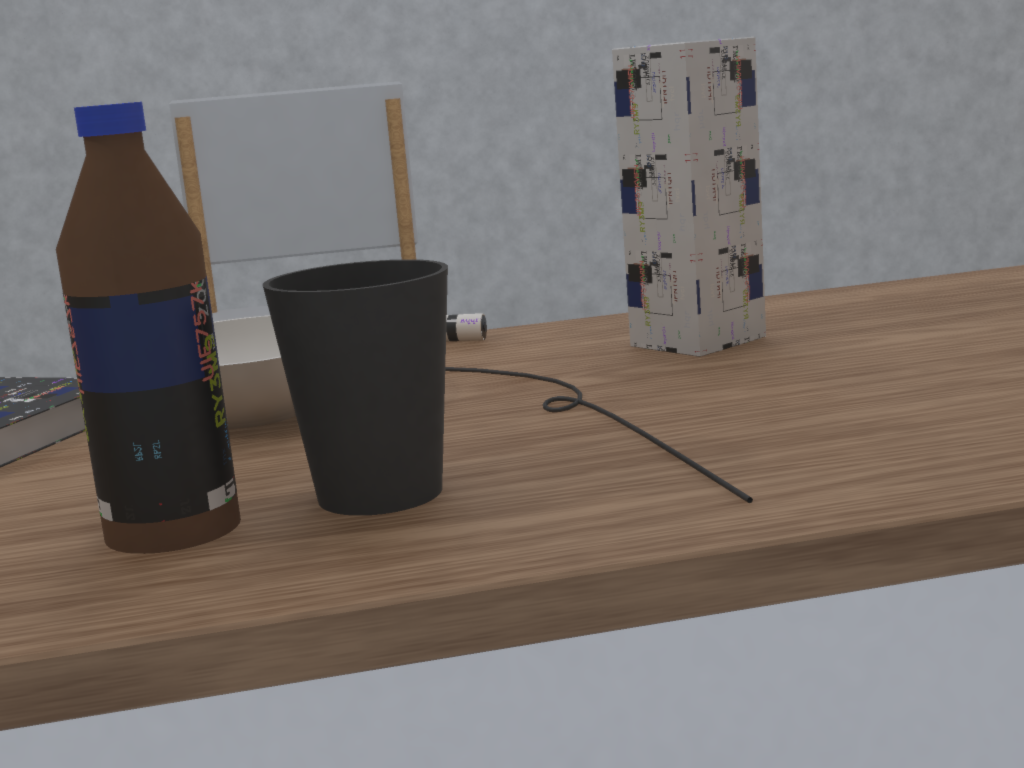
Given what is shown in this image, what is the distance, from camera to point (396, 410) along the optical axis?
0.614m

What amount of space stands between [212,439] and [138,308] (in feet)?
0.238

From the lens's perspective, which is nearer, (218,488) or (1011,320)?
(218,488)

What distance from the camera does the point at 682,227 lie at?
0.882m

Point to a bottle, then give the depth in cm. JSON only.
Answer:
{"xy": [144, 346], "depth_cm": 58.0}

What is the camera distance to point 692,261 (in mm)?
881

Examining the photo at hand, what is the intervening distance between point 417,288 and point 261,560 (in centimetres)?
14.3

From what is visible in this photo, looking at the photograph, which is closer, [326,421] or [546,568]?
[546,568]

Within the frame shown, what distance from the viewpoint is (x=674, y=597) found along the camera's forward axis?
0.549 meters

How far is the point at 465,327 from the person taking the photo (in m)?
1.003

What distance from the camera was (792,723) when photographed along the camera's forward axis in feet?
5.522

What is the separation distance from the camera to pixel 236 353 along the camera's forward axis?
902mm

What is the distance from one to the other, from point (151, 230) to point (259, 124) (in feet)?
6.048

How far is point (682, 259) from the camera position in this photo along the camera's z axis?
0.888 meters

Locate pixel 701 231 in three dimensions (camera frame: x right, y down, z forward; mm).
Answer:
(129, -104, 879)

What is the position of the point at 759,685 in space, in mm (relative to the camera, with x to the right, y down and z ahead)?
(343, 418, 1790)

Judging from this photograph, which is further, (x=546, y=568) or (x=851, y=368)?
(x=851, y=368)

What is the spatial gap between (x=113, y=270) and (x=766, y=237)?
3.590m
